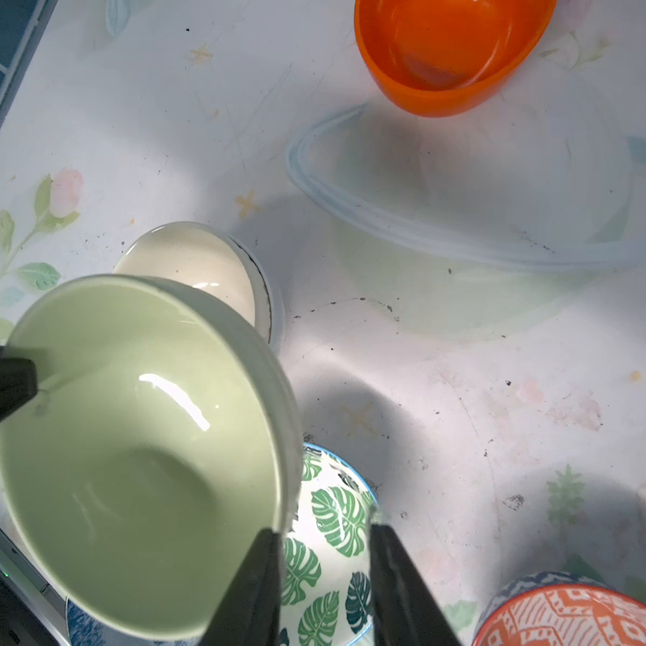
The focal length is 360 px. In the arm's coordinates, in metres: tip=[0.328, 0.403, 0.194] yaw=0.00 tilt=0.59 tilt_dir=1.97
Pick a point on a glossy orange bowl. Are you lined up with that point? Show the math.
Glossy orange bowl: pixel (441, 50)
Going straight down, the gripper lands at: (377, 427)
Gap right in the image: about 0.048 m
Gap up in the image: about 0.253 m
Image right, in the arm's axes = (cos(yaw), sin(yaw)) = (cos(0.00), sin(0.00)) = (1.000, 0.000)
Image up, in the arm's axes = (-sin(yaw), cos(yaw)) = (0.000, 1.000)
Move = gap right * image right + gap up * image up = 0.048 * (1.000, 0.000) + 0.253 * (0.000, 1.000) = (0.048, 0.253) m
Target = tip + move = (0.328, 0.403) + (0.048, 0.253) = (0.376, 0.656) m
Distance to move = sqrt(0.048^2 + 0.253^2) = 0.258 m
Lined up (within 0.02 m)? 0.258 >= 0.02, so no
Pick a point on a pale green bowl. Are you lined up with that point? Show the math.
Pale green bowl: pixel (147, 458)
Going straight down, the gripper lands at: (377, 427)
Gap right in the image: about -0.084 m
Gap up in the image: about 0.005 m (as if seen from straight overhead; perspective puts the point's pixel below the landing spot)
Image right, in the arm's axes = (cos(yaw), sin(yaw)) = (cos(0.00), sin(0.00)) = (1.000, 0.000)
Image up, in the arm's axes = (-sin(yaw), cos(yaw)) = (0.000, 1.000)
Move = gap right * image right + gap up * image up = -0.084 * (1.000, 0.000) + 0.005 * (0.000, 1.000) = (-0.084, 0.005) m
Target = tip + move = (0.328, 0.403) + (-0.084, 0.005) = (0.244, 0.408) m
Distance to move = sqrt((-0.084)^2 + 0.005^2) = 0.084 m
Lined up (within 0.02 m)? 0.084 >= 0.02, so no
